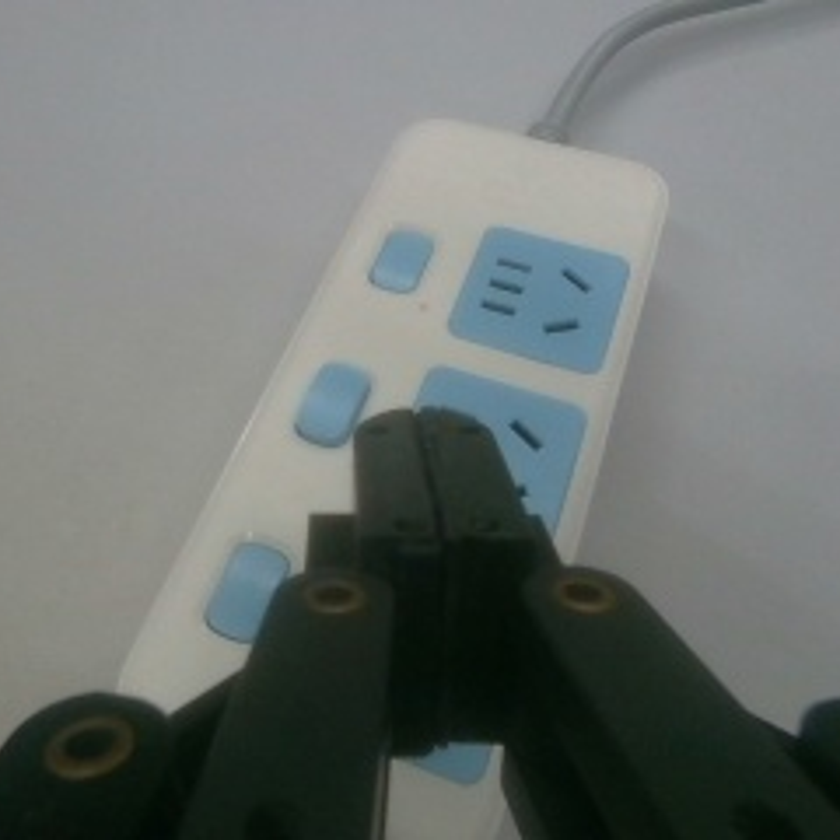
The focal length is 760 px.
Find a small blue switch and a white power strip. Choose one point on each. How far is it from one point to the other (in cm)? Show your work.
Small blue switch: pixel (337, 393), depth ≈ 16.0 cm
White power strip: pixel (477, 306), depth ≈ 17.0 cm
Offset in the image plane ≈ 3.7 cm
Depth offset = 17.0 - 16.0 = 1.0 cm
Distance = √(offset in the image plane² + depth offset²) = √(3.7² + 1.0²) = 3.8 cm
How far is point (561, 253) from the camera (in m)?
0.18
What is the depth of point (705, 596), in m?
0.17
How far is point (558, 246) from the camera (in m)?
0.18
